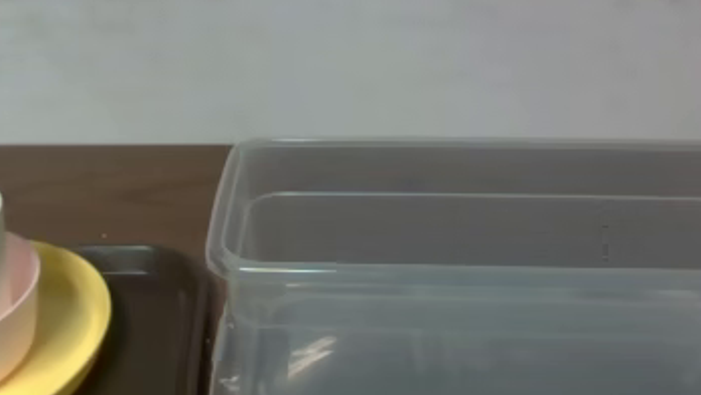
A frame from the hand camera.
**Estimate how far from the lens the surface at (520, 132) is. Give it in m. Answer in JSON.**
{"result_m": 0.618}

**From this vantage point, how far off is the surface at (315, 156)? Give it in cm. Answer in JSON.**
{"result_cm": 34.8}

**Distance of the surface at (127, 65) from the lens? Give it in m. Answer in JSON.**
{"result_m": 0.564}

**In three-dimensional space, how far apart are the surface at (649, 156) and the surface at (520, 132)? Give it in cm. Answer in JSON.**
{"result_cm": 24.4}

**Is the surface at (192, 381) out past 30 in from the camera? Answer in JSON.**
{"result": false}

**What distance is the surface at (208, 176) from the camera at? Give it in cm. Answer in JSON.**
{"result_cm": 54.6}

